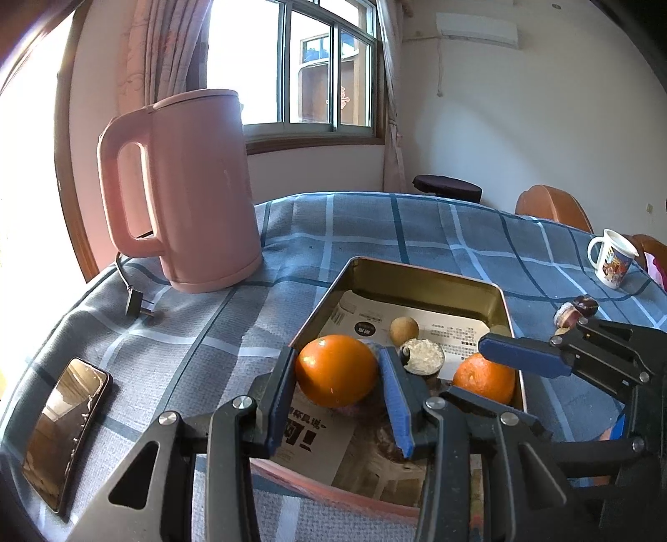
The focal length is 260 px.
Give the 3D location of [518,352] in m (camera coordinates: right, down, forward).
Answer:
(0.098, 0.035, 0.109)

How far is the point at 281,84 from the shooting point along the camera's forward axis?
1076 mm

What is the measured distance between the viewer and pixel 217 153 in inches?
8.84

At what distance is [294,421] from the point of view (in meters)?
0.15

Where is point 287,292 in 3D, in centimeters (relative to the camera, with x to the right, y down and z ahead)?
(-5.1, 0.5, 27.1)

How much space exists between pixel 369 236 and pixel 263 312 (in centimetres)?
19.3

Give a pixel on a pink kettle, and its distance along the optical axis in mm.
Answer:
(188, 187), 219 mm

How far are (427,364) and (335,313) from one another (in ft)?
0.33

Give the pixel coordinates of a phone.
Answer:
(67, 425)

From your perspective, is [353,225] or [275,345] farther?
[353,225]

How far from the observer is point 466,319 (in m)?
0.23

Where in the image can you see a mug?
(613, 258)

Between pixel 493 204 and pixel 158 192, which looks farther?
pixel 493 204

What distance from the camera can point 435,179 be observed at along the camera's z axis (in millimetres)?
2035

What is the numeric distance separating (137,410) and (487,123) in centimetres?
278.7

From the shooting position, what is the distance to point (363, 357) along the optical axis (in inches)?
4.21

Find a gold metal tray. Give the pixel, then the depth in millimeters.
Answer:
(421,279), 236 millimeters

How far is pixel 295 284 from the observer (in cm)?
28.1

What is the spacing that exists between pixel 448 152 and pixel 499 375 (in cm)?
263.5

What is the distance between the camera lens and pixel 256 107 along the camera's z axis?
3.473 ft

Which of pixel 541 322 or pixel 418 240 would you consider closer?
pixel 541 322
